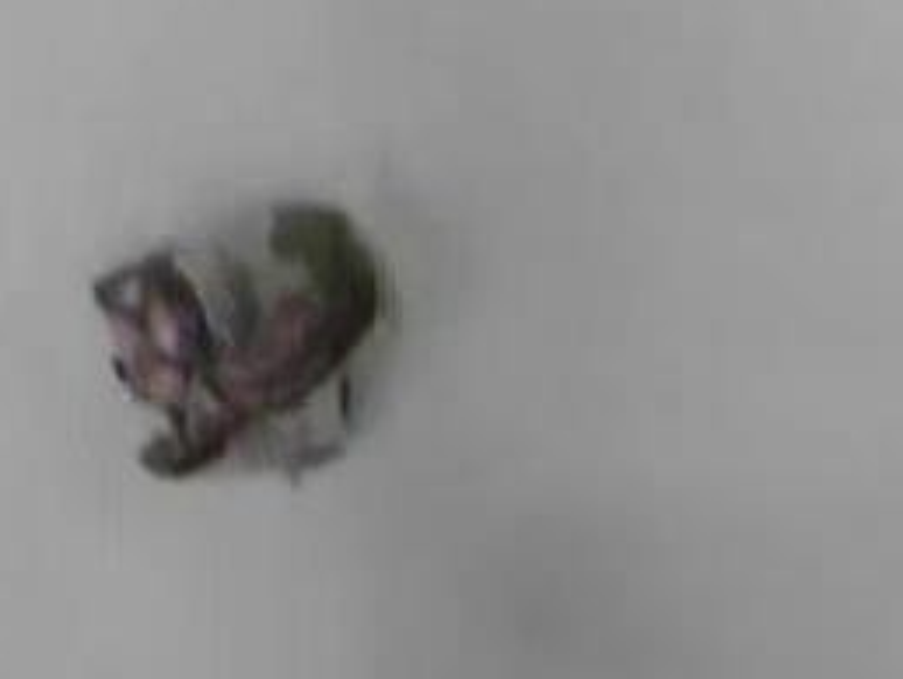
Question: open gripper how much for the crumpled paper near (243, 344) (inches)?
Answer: 1.7in

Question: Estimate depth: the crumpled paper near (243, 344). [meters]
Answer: 0.257m

